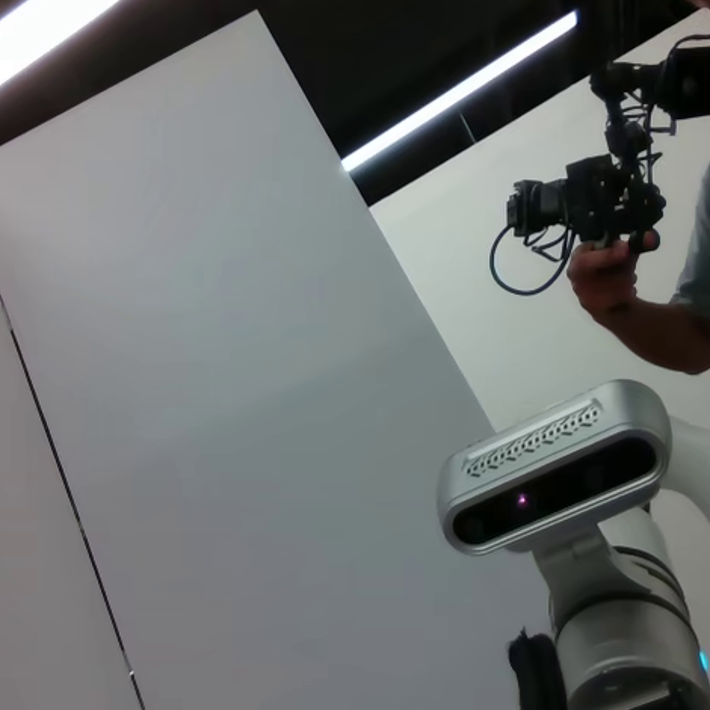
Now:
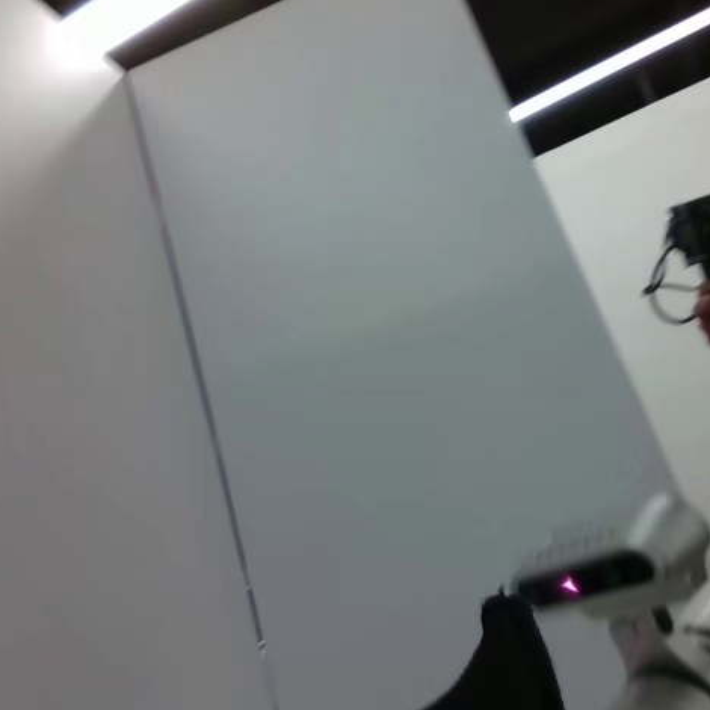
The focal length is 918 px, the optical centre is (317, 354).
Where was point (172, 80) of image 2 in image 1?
[8, 174]
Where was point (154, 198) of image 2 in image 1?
[1, 297]
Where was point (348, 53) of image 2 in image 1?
[188, 136]
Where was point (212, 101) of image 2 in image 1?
[52, 193]
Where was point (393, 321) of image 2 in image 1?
[266, 398]
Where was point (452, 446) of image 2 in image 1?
[339, 518]
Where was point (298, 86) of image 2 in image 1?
[141, 172]
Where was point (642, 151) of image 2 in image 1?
[472, 191]
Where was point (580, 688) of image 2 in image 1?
out of view
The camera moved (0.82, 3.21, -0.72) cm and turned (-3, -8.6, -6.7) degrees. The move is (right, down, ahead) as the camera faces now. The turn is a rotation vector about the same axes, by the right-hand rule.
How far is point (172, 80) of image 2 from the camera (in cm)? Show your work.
In image 1: (8, 174)
Lens distortion: small
With the camera's turn undone = (8, 174) rotated by (3, 8.6, 6.7) degrees = (177, 105)
Shift in y = 105 - 80 = 25 px
Pixels from centre = 105 - 354 = -249 px
Depth = (focal length × move down - pixels from centre × move ahead) / shift = (918 × 3.21 - (-249) × (-0.72)) / 25 = (2946.78 - 179.28) / 25 = 2767.5 / 25 = 110.7 cm
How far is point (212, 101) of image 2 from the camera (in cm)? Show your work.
In image 1: (52, 193)
Lens distortion: small
With the camera's turn undone = (52, 193) rotated by (3, 8.6, 6.7) degrees = (216, 127)
Shift in y = 127 - 101 = 26 px
Pixels from centre = 127 - 354 = -227 px
Depth = (focal length × move down - pixels from centre × move ahead) / shift = (918 × 3.21 - (-227) × (-0.72)) / 26 = (2946.78 - 163.44) / 26 = 2783.34 / 26 = 107.1 cm
